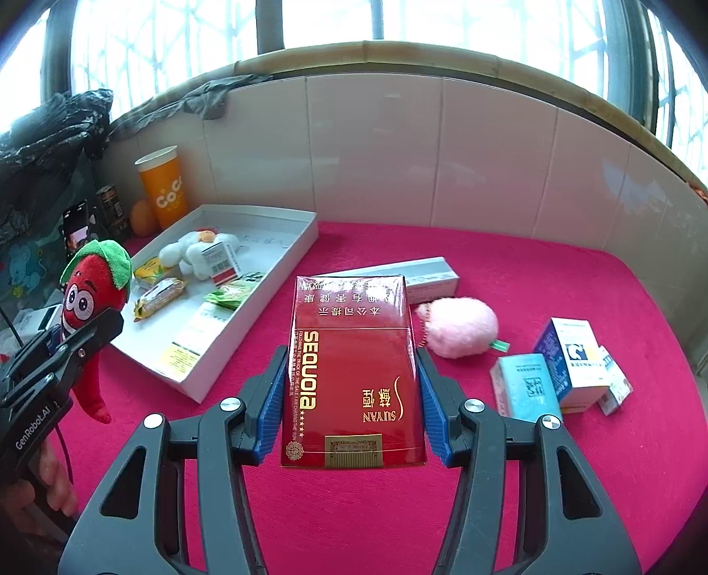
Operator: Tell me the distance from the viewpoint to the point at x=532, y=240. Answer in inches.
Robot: 16.7 inches
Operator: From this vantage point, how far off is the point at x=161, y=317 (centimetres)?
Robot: 29.5 centimetres
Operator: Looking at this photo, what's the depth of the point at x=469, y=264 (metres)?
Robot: 0.369 metres
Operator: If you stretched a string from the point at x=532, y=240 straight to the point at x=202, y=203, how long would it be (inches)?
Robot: 25.5 inches
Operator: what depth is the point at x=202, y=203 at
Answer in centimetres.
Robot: 47.9 centimetres
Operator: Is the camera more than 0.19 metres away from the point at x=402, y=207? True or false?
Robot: true
